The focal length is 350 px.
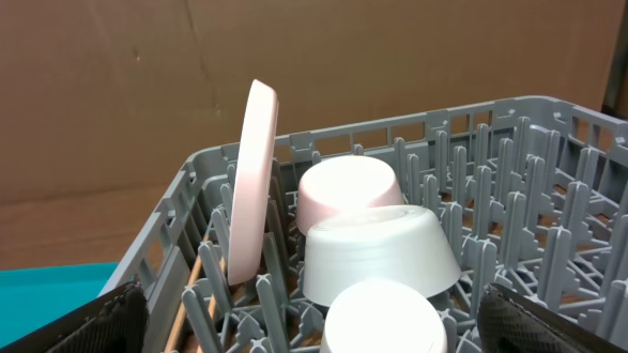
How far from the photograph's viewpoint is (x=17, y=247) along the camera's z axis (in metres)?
0.518

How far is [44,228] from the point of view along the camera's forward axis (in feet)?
1.836

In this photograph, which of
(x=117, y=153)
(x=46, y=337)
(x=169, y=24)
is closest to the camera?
(x=46, y=337)

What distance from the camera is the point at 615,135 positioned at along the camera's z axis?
13.95 inches

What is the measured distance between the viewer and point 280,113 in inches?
23.17

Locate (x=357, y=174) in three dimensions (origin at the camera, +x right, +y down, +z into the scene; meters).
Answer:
(0.044, -0.002, 0.351)

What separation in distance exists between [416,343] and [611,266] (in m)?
0.216

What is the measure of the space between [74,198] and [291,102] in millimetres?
458

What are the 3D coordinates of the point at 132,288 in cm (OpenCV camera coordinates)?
(-4.7, 2.9, 8.9)

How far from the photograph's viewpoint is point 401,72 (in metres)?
0.557

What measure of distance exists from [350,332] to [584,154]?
0.384 metres

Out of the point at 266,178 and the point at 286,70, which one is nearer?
the point at 266,178

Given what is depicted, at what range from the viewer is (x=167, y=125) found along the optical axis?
23.56 inches

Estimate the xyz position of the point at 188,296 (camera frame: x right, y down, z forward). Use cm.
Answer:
(-8.5, 8.2, 23.5)

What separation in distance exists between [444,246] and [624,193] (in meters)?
0.229

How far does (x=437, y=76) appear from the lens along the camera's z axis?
56.0cm

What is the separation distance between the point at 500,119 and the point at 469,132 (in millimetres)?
45

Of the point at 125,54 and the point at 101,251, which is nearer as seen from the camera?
the point at 101,251

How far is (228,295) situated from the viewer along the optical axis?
0.313m

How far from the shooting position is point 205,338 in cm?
25.4

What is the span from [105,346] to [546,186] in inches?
18.68

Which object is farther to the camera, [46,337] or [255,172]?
[255,172]

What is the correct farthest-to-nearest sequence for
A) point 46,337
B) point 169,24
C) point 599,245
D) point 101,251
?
point 169,24 → point 101,251 → point 599,245 → point 46,337
